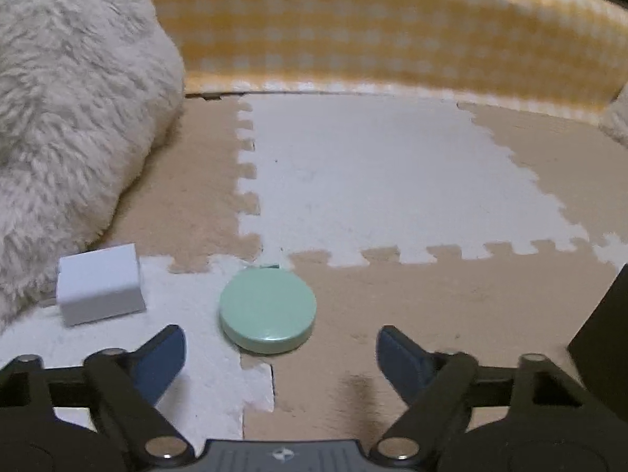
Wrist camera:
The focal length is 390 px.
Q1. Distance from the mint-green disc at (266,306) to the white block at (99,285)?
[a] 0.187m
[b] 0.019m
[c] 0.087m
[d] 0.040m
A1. c

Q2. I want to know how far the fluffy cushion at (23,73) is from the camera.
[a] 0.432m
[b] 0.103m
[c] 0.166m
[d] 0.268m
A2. c

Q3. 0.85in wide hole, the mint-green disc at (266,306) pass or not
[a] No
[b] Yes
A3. a

